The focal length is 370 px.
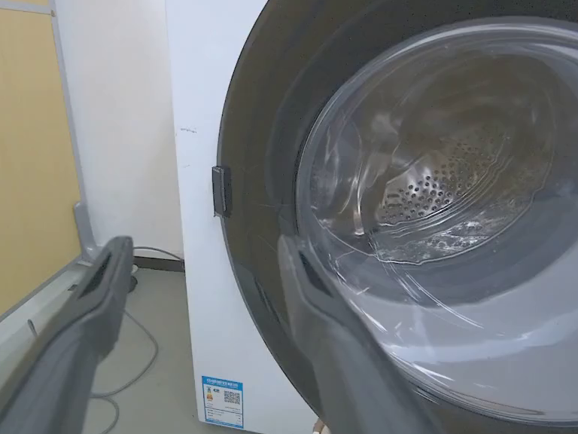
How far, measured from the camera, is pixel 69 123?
0.960 m

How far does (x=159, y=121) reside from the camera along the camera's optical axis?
97.7cm

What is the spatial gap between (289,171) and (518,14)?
250 millimetres

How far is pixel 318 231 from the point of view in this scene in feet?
1.614

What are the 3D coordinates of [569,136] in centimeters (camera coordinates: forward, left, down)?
(43.1, -28.4, -8.2)

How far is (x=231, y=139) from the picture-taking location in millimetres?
404

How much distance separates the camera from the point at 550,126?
0.433 m

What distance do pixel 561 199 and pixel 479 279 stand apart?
0.404 feet

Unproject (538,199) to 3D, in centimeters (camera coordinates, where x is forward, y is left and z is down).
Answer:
(46.9, -27.6, -2.0)

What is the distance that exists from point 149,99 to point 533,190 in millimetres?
859

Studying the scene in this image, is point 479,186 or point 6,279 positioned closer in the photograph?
point 479,186

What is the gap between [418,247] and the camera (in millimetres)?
507

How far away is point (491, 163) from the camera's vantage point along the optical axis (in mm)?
466

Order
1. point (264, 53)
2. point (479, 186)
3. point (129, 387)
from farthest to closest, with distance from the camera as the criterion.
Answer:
point (129, 387)
point (479, 186)
point (264, 53)

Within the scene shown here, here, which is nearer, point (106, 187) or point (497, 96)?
point (497, 96)

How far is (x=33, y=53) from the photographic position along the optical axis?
80.5 cm

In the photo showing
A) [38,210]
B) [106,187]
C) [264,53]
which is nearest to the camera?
[264,53]

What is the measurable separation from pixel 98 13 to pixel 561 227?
1036 millimetres

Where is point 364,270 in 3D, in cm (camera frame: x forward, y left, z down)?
(51.4, -9.7, 7.0)

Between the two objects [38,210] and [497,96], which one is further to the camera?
[38,210]

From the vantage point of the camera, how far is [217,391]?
1.954ft

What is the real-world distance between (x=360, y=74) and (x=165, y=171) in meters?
0.758

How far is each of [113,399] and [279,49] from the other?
0.721 m
